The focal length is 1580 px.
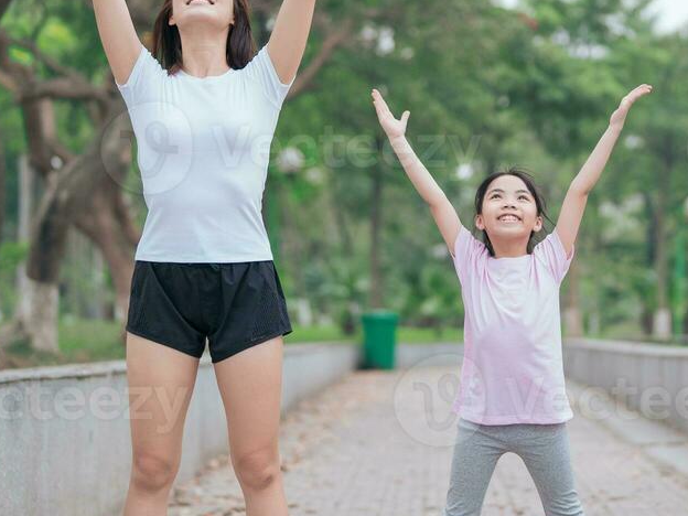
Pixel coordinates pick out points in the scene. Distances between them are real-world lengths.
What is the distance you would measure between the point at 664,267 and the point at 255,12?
2988 centimetres

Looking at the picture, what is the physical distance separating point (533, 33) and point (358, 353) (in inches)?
382

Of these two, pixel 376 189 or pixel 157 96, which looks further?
pixel 376 189

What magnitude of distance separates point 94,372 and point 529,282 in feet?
13.2

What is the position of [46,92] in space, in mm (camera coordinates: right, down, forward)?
(-3767, -2126, 20563)

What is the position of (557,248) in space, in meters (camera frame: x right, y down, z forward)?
(0.72, -0.03, 5.29)

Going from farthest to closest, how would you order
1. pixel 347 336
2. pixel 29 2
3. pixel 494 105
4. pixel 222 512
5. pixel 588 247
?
pixel 588 247
pixel 347 336
pixel 494 105
pixel 29 2
pixel 222 512

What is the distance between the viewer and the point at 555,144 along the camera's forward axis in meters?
36.6

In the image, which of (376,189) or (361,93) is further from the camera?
(376,189)

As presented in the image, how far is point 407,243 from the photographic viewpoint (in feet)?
207

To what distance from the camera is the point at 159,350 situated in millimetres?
4889

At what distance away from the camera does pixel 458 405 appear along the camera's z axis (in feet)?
16.8

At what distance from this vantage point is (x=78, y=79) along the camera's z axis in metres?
21.3

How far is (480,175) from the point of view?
41.5m

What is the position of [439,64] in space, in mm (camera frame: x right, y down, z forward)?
(1513, -3084, 25038)

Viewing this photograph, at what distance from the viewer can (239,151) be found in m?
4.95

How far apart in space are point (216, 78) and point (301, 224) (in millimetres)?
46142

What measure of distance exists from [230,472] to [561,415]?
300 inches

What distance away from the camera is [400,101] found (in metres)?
25.8

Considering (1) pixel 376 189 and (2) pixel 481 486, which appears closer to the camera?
(2) pixel 481 486

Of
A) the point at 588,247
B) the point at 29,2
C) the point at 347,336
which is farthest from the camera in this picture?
the point at 588,247

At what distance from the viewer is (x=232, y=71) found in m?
5.13

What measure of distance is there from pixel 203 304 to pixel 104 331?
24652 mm
